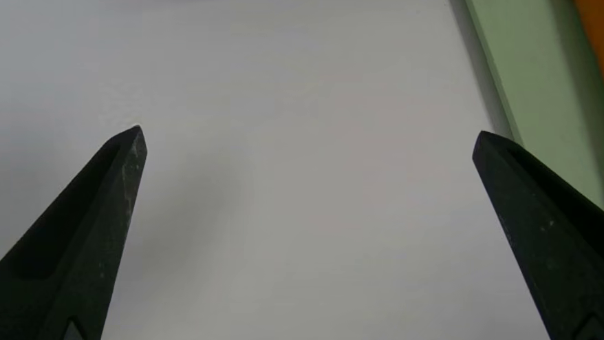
depth reading for the spot at 20,179: 11.3 inches
depth to the spot at 205,35: 12.4 inches
nearer of the spot at 386,218 and the spot at 128,139: the spot at 128,139
the spot at 522,334 camera distance: 11.0 inches
the spot at 567,0 camera distance: 13.1 inches
